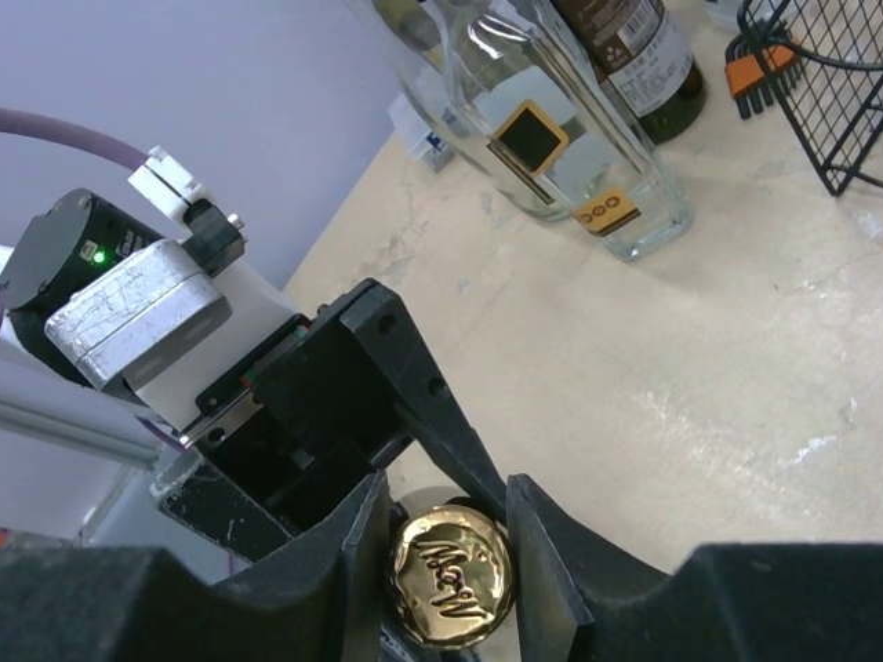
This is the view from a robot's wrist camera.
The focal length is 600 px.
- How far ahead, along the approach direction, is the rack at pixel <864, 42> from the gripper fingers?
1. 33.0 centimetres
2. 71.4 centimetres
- 1. 33.0 centimetres
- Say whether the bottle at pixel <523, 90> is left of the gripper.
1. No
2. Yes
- 1. No
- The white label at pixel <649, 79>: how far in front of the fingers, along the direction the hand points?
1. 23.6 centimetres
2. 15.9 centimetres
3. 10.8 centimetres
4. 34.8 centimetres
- 4. 34.8 centimetres
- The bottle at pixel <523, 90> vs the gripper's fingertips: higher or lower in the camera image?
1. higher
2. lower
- 1. higher
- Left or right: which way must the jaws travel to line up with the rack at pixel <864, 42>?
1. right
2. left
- 1. right
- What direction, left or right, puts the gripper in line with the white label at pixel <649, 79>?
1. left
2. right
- 2. right
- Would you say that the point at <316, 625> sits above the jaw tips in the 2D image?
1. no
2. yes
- 1. no
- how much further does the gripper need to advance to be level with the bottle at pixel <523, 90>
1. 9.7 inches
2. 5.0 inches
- 1. 9.7 inches
